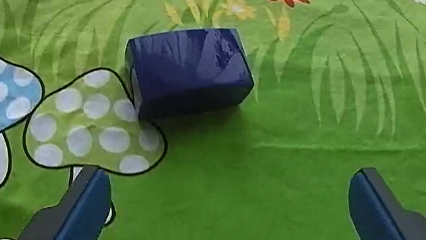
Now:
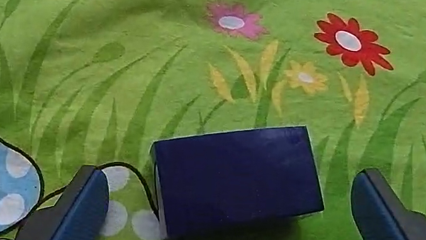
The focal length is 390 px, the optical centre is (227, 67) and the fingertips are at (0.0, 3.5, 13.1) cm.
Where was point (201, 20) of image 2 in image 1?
out of view
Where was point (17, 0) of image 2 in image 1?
out of view
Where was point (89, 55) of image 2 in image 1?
out of view
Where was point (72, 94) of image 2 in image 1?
[62, 25]
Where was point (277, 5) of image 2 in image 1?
out of view
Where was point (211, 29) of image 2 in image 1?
out of view
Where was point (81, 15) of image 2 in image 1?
out of view
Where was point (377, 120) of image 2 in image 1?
[297, 38]
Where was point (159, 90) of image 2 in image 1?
[128, 18]
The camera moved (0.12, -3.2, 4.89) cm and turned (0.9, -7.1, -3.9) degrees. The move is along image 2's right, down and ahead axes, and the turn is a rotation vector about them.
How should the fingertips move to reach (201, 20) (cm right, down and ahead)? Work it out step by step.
In image 1: out of view, so can't triangulate
Depth ≈ 16.7 cm
Right of the camera = (x - centre x) · depth / focal length = (201 - 227) · 16.7 / 390 = -1.1 cm
Down from the camera = (y - centre y) · depth / focal length = (20 - 67) · 16.7 / 390 = -2.0 cm
Offset = (right, down, depth) - fingertips = (-1.1, -2.0, 16.7) - (0.0, 3.5, 13.1) = (-1.1, -5.5, 3.6) cm
Would the fingertips close on that exact spot? no
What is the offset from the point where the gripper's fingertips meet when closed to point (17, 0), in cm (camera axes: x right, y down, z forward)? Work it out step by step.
In image 1: out of view, so can't triangulate
Depth ≈ 15.3 cm
Right of the camera ≈ -9.3 cm
Down from the camera ≈ -3.0 cm
Offset = (right, down, depth) - fingertips = (-9.3, -3.0, 15.3) - (0.0, 3.5, 13.1) = (-9.3, -6.5, 2.2) cm
Would the fingertips close on that exact spot? no
